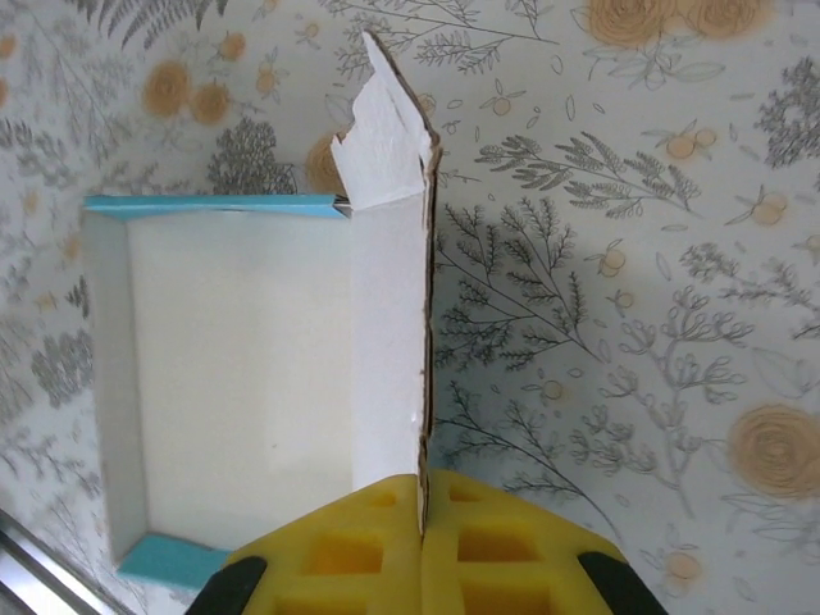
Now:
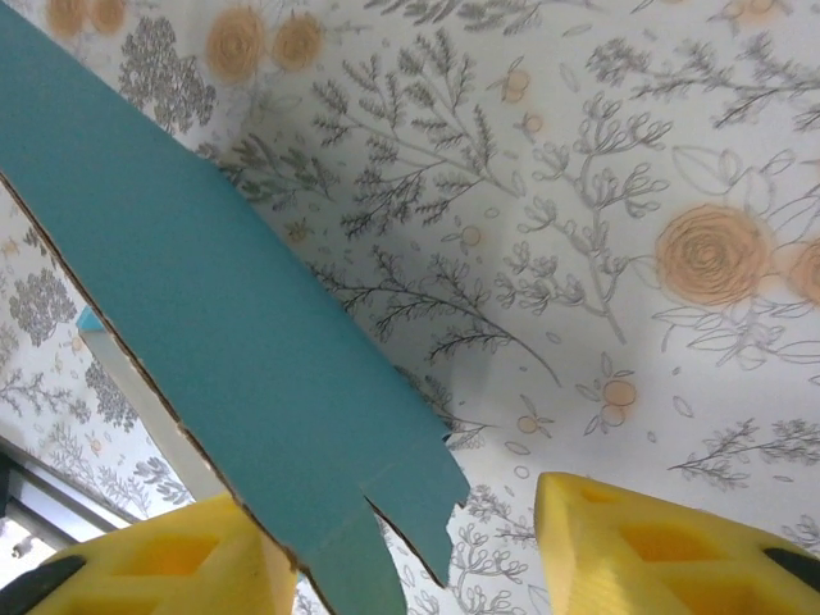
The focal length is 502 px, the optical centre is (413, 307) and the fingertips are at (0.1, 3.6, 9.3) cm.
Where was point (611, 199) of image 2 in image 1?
[692, 382]
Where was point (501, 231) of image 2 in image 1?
[583, 391]
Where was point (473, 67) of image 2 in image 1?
[573, 237]
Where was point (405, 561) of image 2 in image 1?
out of view
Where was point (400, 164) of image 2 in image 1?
[490, 310]
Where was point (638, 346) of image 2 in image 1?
[705, 523]
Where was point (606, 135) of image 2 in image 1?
[692, 324]
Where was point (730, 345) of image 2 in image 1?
[794, 538]
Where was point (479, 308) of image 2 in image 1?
[552, 459]
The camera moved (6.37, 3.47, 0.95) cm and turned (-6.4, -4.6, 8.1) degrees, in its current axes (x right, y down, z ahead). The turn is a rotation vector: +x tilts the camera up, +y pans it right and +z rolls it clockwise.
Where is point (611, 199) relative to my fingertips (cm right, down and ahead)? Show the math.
In image 1: (692, 382)
Lens distortion: small
Corrected for the turn = (692, 382) rotated by (6.4, 4.6, -8.1) degrees = (750, 283)
Disparity in x = 750 - 611 = 139 px
Pixels from centre = 750 - 413 = 337 px
Depth = (focal length * move right - pixels from centre * move ahead) / disparity = (502 * 6.37 - 337 * 0.95) / 139 = (3197.74 - 320.15) / 139 = 2877.59 / 139 = 20.7 cm
Right of the camera = (x - centre x) * depth / focal length = (611 - 413) * 20.7 / 502 = 8.2 cm
Down from the camera = (y - centre y) * depth / focal length = (199 - 307) * 20.7 / 502 = -4.5 cm
Offset = (right, down, depth) - fingertips = (8.2, -4.5, 20.7) - (0.1, 3.6, 9.3) = (8.1, -8.1, 11.4) cm
Would closing now pinch that exact spot? no
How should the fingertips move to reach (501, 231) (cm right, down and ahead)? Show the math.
In image 1: (583, 391)
Lens distortion: small
Corrected for the turn = (583, 391) rotated by (6.4, 4.6, -8.1) degrees = (634, 308)
Disparity in x = 634 - 501 = 133 px
Pixels from centre = 634 - 413 = 221 px
Depth = (focal length * move right - pixels from centre * move ahead) / disparity = (502 * 6.37 - 221 * 0.95) / 133 = (3197.74 - 209.95) / 133 = 2987.79 / 133 = 22.5 cm
Right of the camera = (x - centre x) * depth / focal length = (501 - 413) * 22.5 / 502 = 3.9 cm
Down from the camera = (y - centre y) * depth / focal length = (231 - 307) * 22.5 / 502 = -3.4 cm
Offset = (right, down, depth) - fingertips = (3.9, -3.4, 22.5) - (0.1, 3.6, 9.3) = (3.8, -7.0, 13.2) cm
Would closing now pinch that exact spot? no
